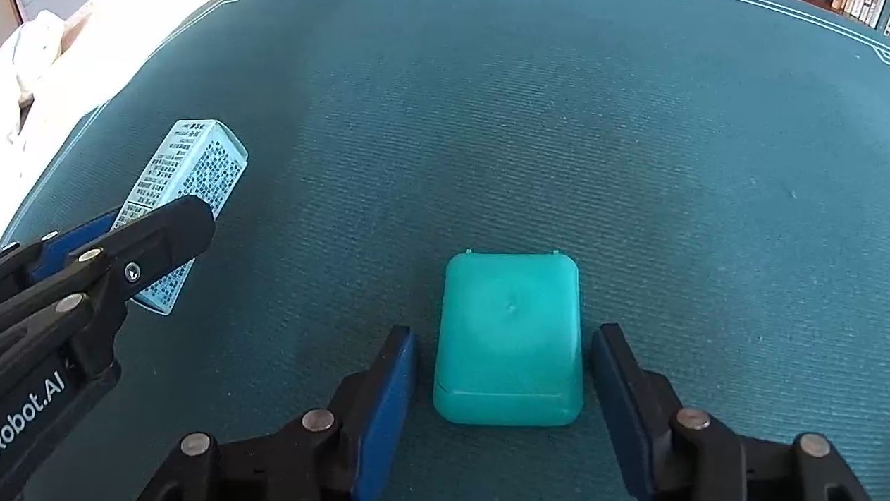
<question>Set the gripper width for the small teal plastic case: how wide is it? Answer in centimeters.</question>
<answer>From the image, the width of the small teal plastic case is estimated at 3.8 cm.</answer>
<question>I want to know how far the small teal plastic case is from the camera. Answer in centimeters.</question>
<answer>The depth of the small teal plastic case is 10.9 cm.</answer>
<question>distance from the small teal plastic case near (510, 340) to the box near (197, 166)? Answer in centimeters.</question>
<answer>Measured in 3D, the distance from the small teal plastic case to the box is 11.0 cm.</answer>
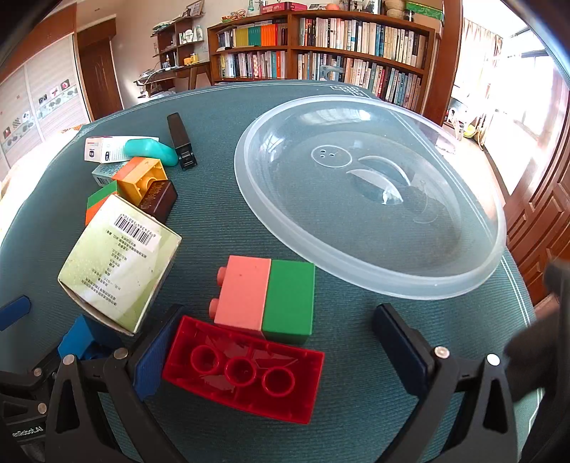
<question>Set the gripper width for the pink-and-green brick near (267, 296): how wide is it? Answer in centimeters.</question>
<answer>From the image, the width of the pink-and-green brick near (267, 296) is estimated at 3.7 cm.</answer>
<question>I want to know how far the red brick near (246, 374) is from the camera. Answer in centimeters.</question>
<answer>The depth of the red brick near (246, 374) is 7.5 cm.</answer>
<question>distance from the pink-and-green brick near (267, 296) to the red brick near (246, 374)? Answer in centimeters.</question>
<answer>Measured in 3D, the distance from the pink-and-green brick near (267, 296) to the red brick near (246, 374) is 3.4 cm.</answer>
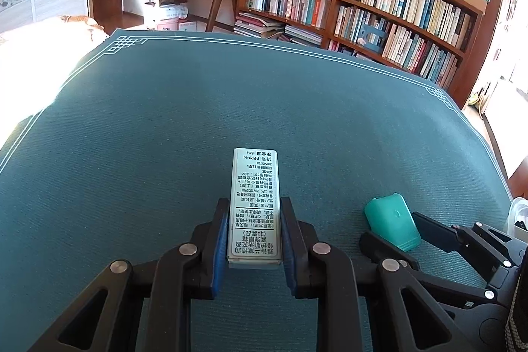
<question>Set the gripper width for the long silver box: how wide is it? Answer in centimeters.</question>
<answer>From the image, the width of the long silver box is estimated at 2.3 cm.</answer>
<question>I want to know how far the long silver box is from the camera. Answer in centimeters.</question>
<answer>The depth of the long silver box is 10.7 cm.</answer>
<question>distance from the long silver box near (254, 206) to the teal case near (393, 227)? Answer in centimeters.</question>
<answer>Measured in 3D, the distance from the long silver box to the teal case is 11.2 cm.</answer>
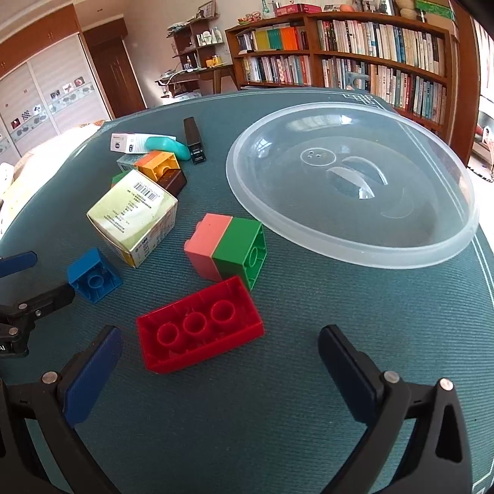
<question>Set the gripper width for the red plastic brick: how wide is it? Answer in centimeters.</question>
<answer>From the image, the width of the red plastic brick is estimated at 3.5 cm.</answer>
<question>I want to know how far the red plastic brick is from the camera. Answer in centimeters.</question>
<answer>The depth of the red plastic brick is 11.8 cm.</answer>
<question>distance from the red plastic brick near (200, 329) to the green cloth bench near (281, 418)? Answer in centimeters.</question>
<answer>Measured in 3D, the distance from the red plastic brick to the green cloth bench is 6.4 cm.</answer>
